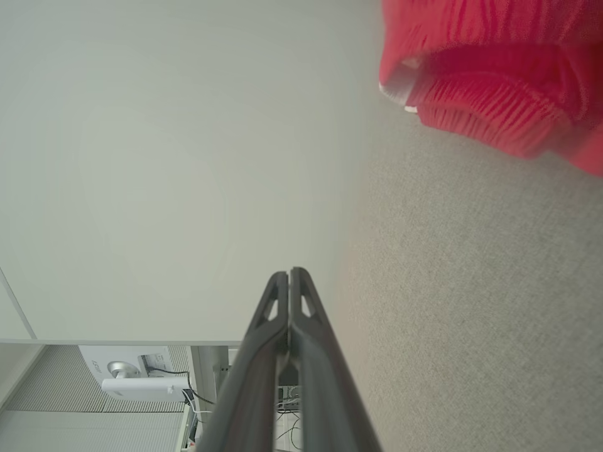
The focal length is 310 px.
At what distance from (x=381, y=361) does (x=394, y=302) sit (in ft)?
0.229

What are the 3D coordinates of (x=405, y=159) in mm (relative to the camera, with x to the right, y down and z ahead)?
(89, -57, 268)

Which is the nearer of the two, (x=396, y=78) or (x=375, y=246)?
(x=396, y=78)

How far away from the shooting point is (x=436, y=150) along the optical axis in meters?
0.220

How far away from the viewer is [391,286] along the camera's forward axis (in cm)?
28.6

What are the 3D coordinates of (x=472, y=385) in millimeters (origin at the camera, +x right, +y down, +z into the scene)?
(101, 95, 186)

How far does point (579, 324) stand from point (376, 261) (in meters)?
0.199

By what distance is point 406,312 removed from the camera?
261 millimetres

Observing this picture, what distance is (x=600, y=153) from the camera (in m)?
0.109

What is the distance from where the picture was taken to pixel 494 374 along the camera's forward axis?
0.556 feet

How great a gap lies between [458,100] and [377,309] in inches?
9.03

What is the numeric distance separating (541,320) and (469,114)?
0.327 ft

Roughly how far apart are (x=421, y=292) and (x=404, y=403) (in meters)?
0.100

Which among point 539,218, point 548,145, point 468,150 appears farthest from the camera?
point 468,150

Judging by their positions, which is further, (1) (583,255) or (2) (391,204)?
(2) (391,204)

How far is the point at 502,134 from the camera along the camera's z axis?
12.0 centimetres

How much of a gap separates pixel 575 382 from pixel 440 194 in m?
0.125

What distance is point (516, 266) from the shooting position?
0.156 meters

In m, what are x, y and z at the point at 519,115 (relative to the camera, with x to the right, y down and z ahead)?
(0.079, -0.040, 0.113)

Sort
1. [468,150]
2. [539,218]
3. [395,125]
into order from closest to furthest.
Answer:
[539,218]
[468,150]
[395,125]

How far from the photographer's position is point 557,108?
4.26 inches

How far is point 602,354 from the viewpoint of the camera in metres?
0.118
